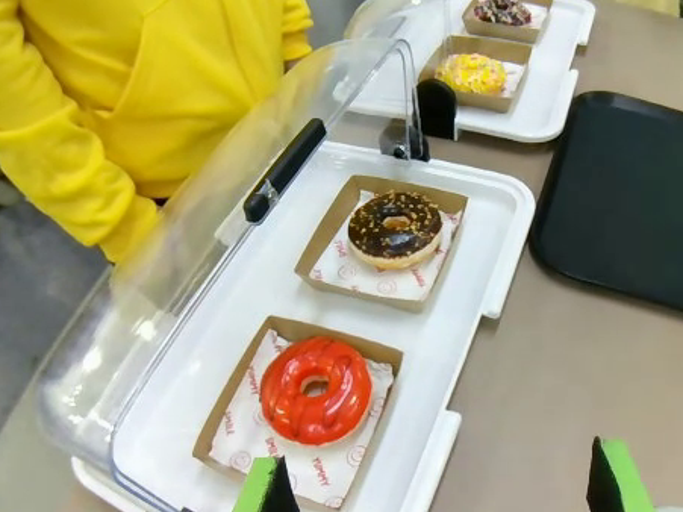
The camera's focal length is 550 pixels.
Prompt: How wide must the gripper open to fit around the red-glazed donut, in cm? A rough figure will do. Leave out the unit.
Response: 9

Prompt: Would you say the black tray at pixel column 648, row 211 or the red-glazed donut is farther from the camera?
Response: black tray

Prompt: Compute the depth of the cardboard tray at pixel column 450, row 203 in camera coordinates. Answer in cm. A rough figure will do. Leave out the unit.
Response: 56

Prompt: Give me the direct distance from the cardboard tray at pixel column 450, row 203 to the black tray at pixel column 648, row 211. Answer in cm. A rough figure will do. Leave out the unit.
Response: 22

